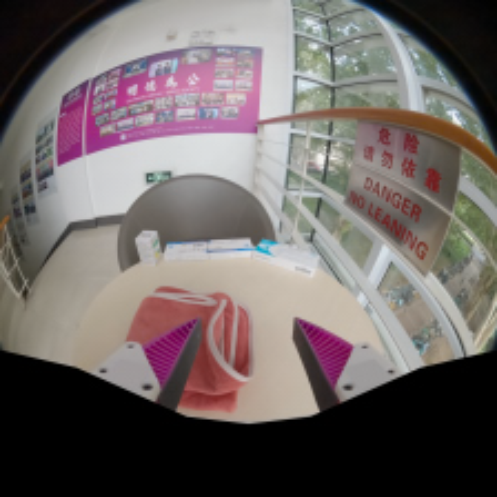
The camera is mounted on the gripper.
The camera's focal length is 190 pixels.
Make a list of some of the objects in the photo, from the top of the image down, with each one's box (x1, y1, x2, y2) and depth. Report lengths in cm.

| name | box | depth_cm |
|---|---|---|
| green exit sign | [144, 171, 173, 184] | 201.6 |
| gray chair | [118, 175, 275, 271] | 101.6 |
| small white box | [135, 231, 162, 264] | 39.8 |
| small white box | [206, 237, 253, 260] | 48.5 |
| small white box | [253, 240, 320, 277] | 45.8 |
| small white box | [164, 240, 209, 260] | 46.4 |
| red towel | [126, 286, 253, 413] | 17.5 |

